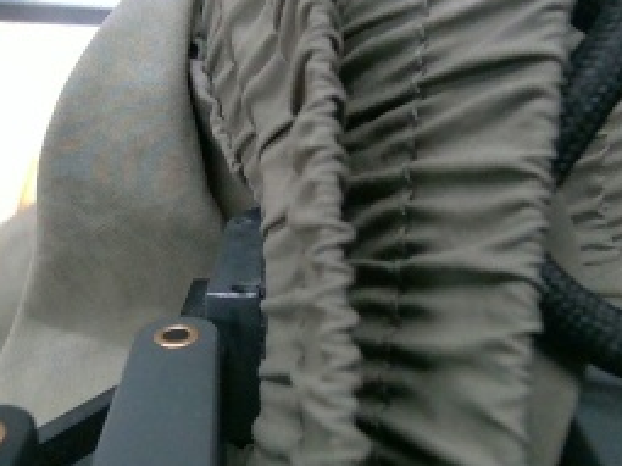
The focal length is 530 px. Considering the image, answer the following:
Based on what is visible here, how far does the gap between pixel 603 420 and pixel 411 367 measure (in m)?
0.02

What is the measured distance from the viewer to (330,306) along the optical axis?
0.209 ft

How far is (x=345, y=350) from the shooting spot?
0.207ft

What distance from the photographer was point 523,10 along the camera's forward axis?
62mm

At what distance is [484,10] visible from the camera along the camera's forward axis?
0.06 metres

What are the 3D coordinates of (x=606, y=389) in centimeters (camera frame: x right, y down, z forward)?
(3.8, 2.0, 6.9)

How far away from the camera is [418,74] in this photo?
0.221 feet

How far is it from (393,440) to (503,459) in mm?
12

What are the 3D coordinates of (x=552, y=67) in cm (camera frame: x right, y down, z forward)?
(2.8, -1.9, 6.1)

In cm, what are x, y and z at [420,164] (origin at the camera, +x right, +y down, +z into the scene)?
(1.3, -0.8, 6.5)

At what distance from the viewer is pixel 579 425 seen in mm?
65

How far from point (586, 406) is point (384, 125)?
0.141 feet

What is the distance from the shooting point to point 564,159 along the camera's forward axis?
66 millimetres

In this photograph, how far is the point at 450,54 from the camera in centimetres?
6.6

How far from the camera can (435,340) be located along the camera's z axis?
6.3 centimetres

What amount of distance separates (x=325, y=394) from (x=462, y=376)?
1.6 centimetres

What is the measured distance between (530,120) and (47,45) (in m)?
0.45
